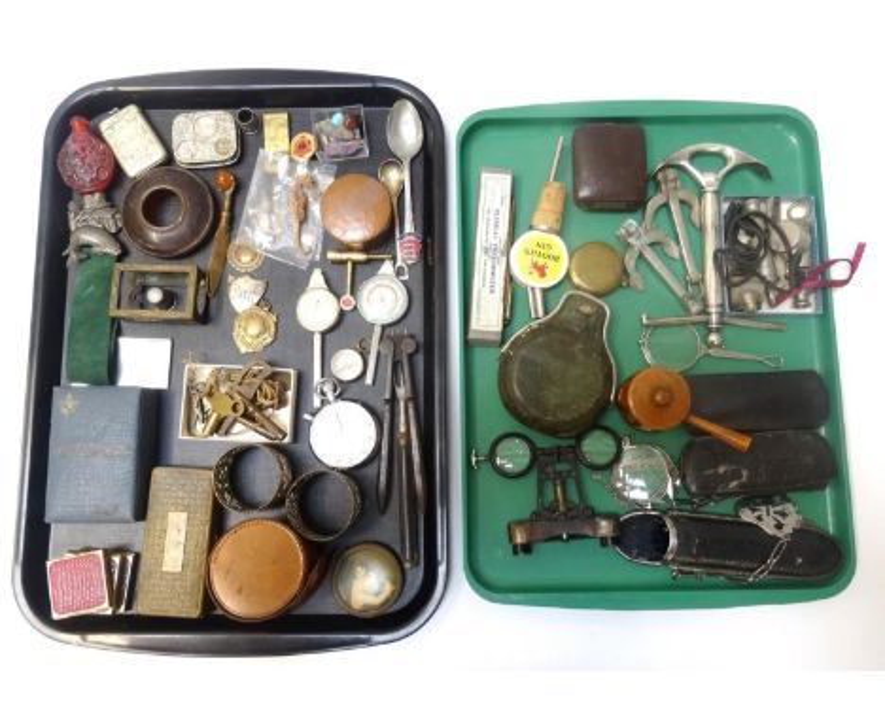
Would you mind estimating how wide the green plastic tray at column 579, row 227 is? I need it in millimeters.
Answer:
It measures about 280 mm.
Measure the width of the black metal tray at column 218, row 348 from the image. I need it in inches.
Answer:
Approximately 12.1 in.
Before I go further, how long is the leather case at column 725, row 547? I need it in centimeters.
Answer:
My estimate is 15.8 cm.
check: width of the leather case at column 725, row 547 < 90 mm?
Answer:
yep
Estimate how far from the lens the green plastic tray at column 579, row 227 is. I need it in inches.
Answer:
It's about 27.9 in away.
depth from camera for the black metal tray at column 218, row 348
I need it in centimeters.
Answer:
The depth is 69.3 cm.
